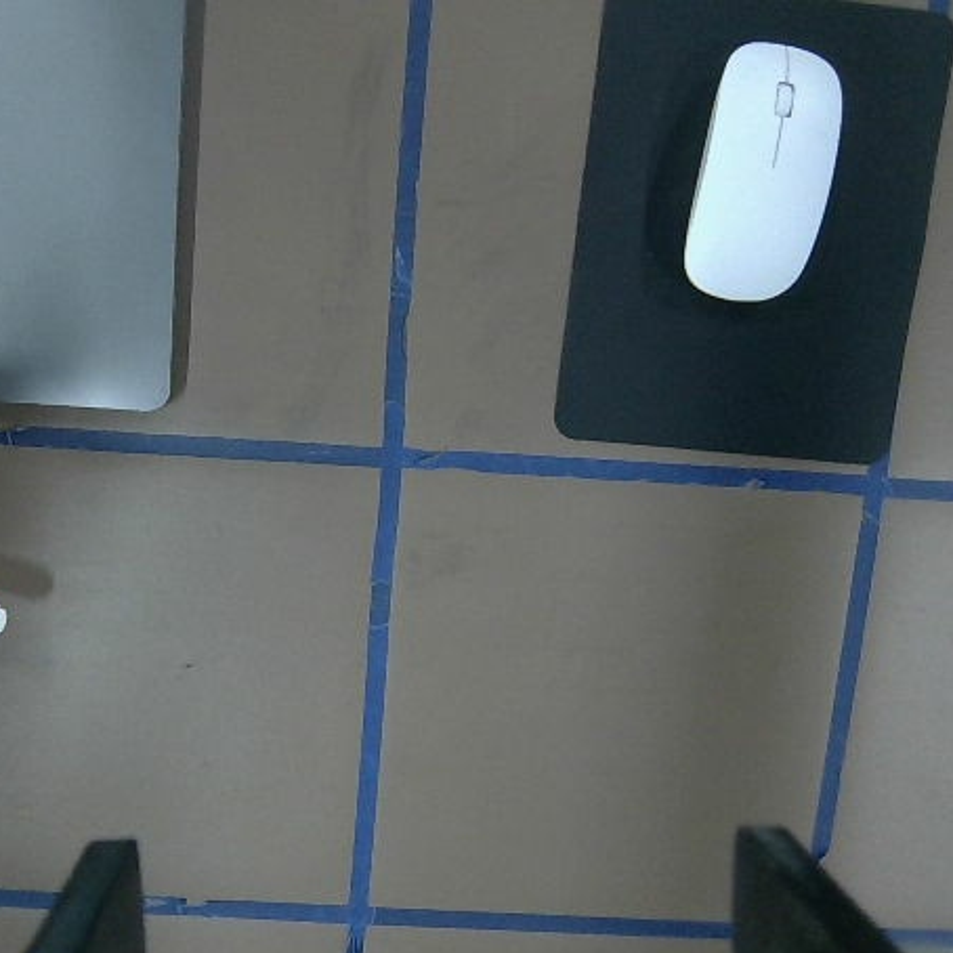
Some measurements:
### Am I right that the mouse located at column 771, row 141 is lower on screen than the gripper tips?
No

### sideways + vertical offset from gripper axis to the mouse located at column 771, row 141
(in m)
0.168 metres to the right, then 0.192 metres up

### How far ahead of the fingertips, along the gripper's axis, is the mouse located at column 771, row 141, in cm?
Around 28.4 centimetres

